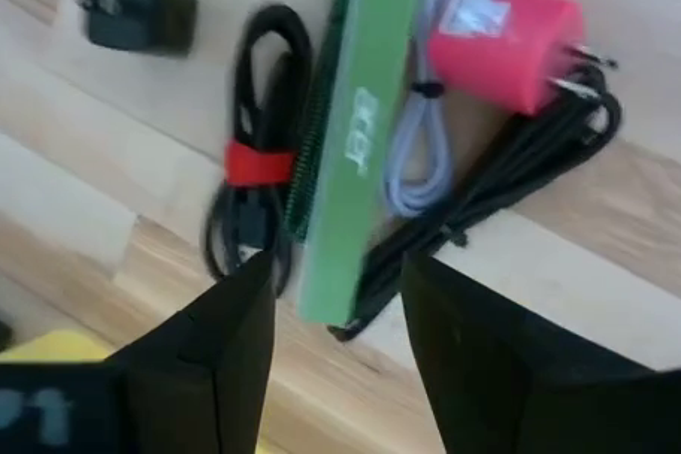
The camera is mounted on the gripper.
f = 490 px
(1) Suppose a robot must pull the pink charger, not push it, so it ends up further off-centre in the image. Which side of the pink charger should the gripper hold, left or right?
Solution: right
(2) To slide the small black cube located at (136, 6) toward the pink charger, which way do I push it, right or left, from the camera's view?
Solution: right
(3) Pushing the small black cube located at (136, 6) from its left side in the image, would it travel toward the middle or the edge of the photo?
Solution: the middle
